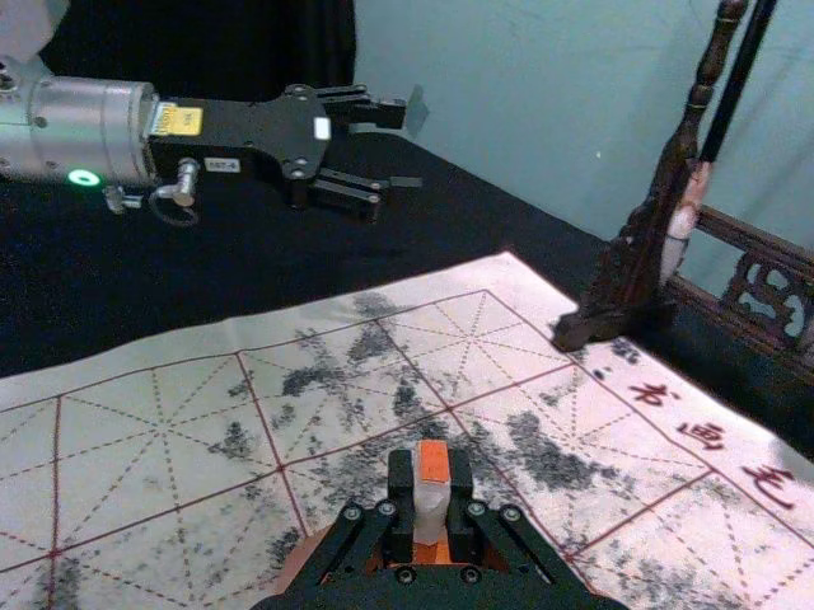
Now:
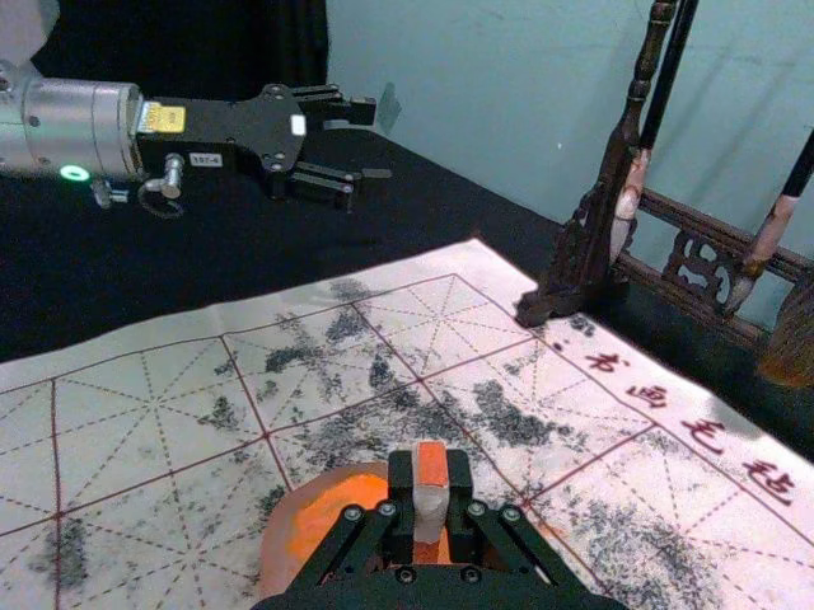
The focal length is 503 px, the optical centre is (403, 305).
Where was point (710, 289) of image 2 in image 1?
[779, 320]
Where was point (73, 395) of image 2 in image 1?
[78, 416]
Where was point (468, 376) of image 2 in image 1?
[501, 406]
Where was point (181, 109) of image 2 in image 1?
[197, 111]
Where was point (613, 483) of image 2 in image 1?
[667, 539]
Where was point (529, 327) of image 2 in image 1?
[567, 351]
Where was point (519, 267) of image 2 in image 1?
[555, 284]
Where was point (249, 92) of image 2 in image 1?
[271, 92]
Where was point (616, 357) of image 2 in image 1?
[664, 389]
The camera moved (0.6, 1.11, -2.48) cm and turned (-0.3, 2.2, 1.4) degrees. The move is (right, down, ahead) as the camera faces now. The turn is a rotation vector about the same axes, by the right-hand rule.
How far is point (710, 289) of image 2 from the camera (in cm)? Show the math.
Match in image 1: (779, 320)
Lens distortion: small
With the camera's turn undone = (779, 320) rotated by (0.3, -2.2, -1.4) degrees = (750, 308)
Shift in x = 750 - 710 = 40 px
Pixels from centre = 750 - 403 = 347 px
Depth = (focal length * move right - pixels from centre * move ahead) / shift = (503 * 0.6 - 347 * (-2.48)) / 40 = (301.8 - (-860.56)) / 40 = 1162.36 / 40 = 29.1 cm
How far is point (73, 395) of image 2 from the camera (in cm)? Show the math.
Match in image 1: (78, 416)
Lens distortion: small
With the camera's turn undone = (78, 416) rotated by (0.3, -2.2, -1.4) degrees = (53, 424)
Shift in y = 424 - 395 = 29 px
Pixels from centre = 424 - 305 = 119 px
Depth = (focal length * move down - pixels from centre * move ahead) / shift = (503 * 1.11 - 119 * (-2.48)) / 29 = (558.33 - (-295.12)) / 29 = 853.45 / 29 = 29.4 cm
